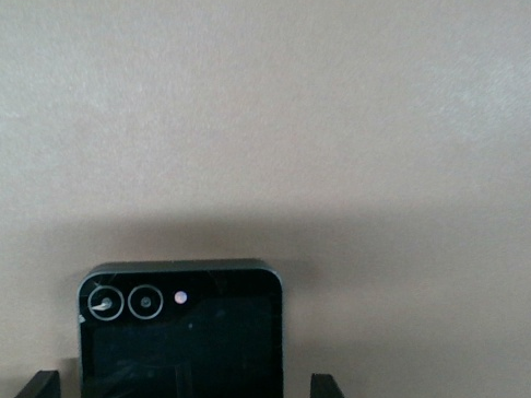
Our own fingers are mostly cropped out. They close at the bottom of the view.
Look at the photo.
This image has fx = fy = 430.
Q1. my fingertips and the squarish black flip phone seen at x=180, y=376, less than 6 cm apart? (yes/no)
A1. Yes

